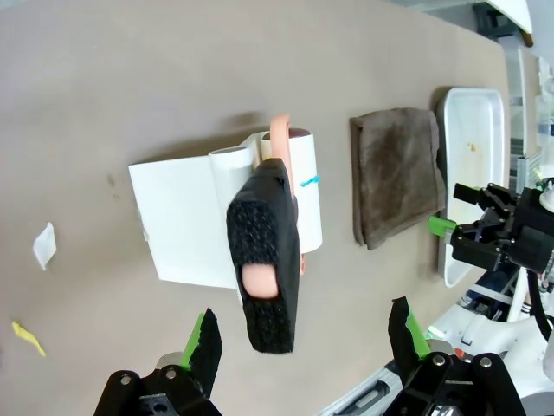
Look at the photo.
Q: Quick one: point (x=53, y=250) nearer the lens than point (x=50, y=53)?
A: no
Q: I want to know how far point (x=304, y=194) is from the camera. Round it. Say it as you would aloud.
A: twenty-six centimetres
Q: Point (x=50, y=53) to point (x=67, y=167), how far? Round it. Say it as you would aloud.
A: nine centimetres
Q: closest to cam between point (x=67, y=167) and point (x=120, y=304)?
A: point (x=67, y=167)
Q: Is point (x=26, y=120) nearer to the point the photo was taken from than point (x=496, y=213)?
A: yes
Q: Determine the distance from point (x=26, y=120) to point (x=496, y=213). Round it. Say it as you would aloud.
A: fifty centimetres
